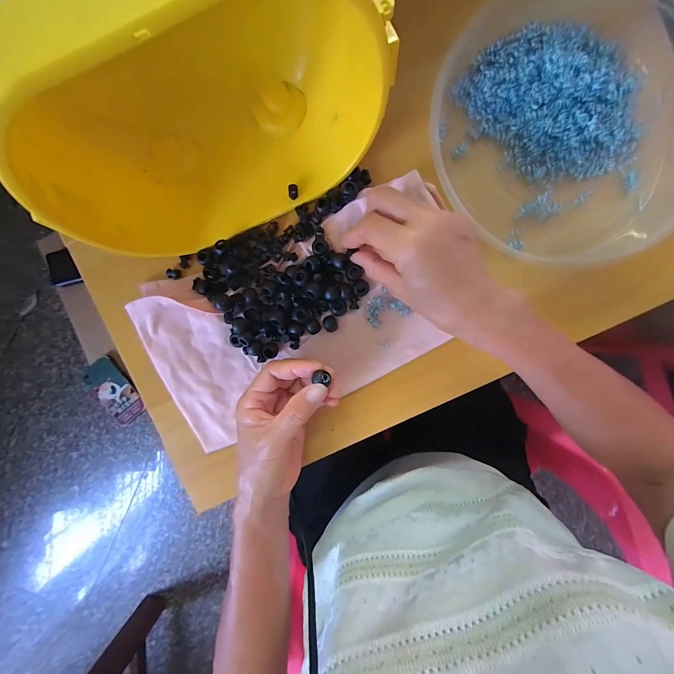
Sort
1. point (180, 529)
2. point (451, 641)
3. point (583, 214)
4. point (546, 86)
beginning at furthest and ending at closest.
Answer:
1. point (180, 529)
2. point (583, 214)
3. point (546, 86)
4. point (451, 641)

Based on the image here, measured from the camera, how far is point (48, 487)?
0.93 metres

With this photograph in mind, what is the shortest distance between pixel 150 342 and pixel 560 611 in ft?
1.19

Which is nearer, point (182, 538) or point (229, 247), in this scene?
point (229, 247)

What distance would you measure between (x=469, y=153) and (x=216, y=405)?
341 mm

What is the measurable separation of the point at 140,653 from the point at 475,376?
132.5 centimetres

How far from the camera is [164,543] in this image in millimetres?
890

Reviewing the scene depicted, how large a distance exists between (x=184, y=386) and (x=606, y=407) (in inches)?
14.35

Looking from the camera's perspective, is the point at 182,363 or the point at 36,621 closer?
the point at 182,363

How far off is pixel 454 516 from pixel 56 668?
1495mm

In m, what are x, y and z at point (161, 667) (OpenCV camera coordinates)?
(-0.543, 1.021, 0.915)

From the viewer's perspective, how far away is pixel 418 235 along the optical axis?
20.0cm

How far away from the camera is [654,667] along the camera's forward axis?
0.456 feet

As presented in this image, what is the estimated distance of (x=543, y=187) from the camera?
0.27 metres

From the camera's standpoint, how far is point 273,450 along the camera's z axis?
0.23m

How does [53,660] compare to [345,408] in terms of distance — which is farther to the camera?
[53,660]

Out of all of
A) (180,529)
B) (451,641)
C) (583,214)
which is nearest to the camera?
(451,641)

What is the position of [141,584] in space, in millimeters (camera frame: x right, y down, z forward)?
(-608, 768, 918)

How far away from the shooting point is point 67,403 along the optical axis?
87.7cm

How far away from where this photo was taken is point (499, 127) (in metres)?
0.27

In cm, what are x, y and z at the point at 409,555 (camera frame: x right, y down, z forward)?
(6.4, 19.3, 26.1)

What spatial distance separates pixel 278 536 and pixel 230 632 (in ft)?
0.32

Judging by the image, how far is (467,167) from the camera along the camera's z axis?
278 millimetres
